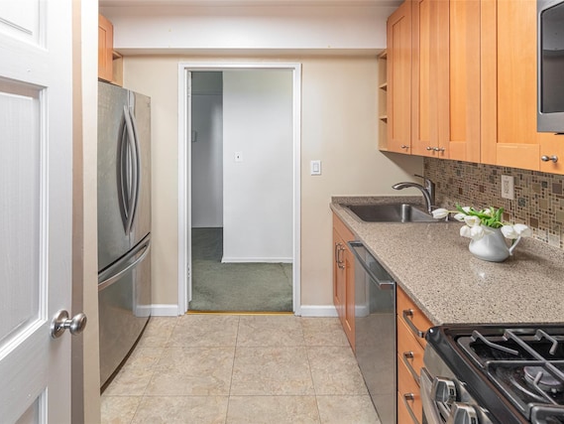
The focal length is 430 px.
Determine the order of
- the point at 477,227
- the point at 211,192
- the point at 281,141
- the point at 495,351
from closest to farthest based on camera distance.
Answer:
the point at 495,351, the point at 477,227, the point at 281,141, the point at 211,192

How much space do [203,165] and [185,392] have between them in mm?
4705

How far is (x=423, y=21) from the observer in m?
2.37

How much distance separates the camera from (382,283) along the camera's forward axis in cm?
169

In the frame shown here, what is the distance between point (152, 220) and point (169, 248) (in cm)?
27

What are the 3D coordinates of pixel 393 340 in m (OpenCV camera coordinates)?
(0.44, 0.51, 1.70)

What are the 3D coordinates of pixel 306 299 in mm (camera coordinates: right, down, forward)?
(204, 718, 3505)

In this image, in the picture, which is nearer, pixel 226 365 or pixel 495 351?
pixel 495 351

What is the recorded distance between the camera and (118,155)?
8.32 ft

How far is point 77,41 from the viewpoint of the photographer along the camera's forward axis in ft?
3.72

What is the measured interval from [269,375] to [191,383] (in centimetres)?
45

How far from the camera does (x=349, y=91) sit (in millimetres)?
3398

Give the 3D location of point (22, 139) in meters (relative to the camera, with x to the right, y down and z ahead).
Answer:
(-0.50, -0.14, 0.81)

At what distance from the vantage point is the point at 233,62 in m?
3.33

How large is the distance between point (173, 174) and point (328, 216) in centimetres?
130

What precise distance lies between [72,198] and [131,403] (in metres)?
1.58

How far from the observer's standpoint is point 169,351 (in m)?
2.85

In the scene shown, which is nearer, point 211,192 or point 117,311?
point 117,311

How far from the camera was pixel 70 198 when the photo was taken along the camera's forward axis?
3.34ft

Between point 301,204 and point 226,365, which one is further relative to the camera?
point 301,204

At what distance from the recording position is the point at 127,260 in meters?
2.67

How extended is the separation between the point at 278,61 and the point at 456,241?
2.05 m

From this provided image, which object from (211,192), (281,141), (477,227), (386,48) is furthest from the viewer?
(211,192)
